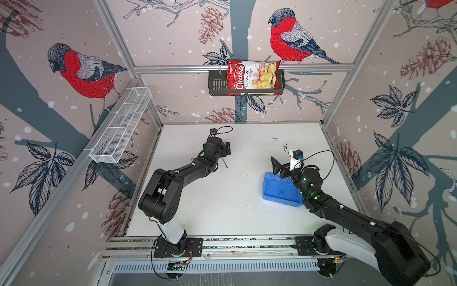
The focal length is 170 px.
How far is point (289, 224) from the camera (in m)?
0.816
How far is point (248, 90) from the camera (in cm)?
90.6
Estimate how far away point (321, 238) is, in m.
0.655
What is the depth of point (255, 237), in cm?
77.9
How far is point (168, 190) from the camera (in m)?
0.482
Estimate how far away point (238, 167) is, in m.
1.009
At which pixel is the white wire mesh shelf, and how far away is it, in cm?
(109, 147), 70.9 cm
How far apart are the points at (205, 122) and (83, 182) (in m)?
0.764
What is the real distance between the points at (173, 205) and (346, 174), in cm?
100.3
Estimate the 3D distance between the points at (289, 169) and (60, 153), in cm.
82.0
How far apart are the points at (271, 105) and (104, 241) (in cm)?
114.5
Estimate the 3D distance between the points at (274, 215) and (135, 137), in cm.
86.9
